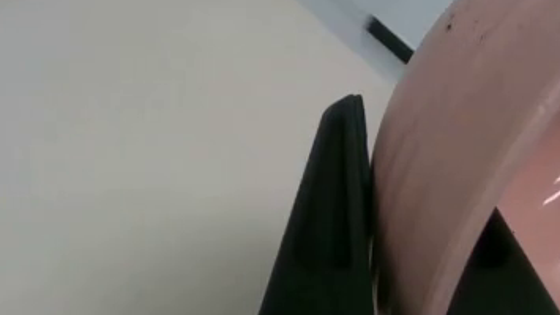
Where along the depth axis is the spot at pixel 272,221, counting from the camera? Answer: From the lens, the spot at pixel 272,221 is about 20.2 inches away.
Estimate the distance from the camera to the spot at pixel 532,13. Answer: The distance between the camera and the spot at pixel 532,13 comes out to 2.6 inches.
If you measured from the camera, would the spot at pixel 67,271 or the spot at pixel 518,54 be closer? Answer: Between the spot at pixel 67,271 and the spot at pixel 518,54, the one more in the foreground is the spot at pixel 518,54.
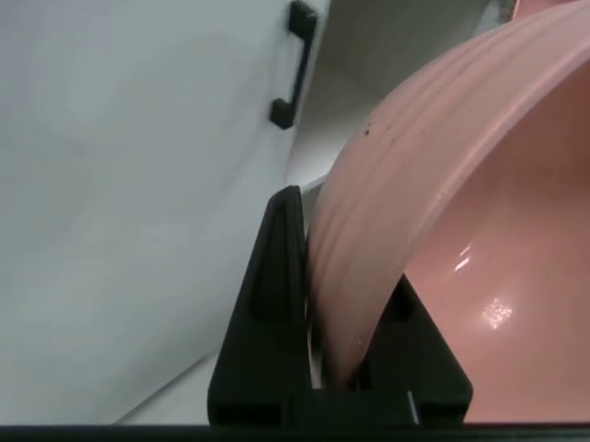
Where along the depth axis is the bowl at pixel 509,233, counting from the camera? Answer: From the lens, the bowl at pixel 509,233 is about 6.1 inches away.
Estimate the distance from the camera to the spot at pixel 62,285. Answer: The distance between the camera and the spot at pixel 62,285 comes out to 12.9 inches.
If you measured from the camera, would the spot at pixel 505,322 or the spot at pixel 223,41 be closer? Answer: Between the spot at pixel 505,322 and the spot at pixel 223,41, the one more in the foreground is the spot at pixel 505,322.
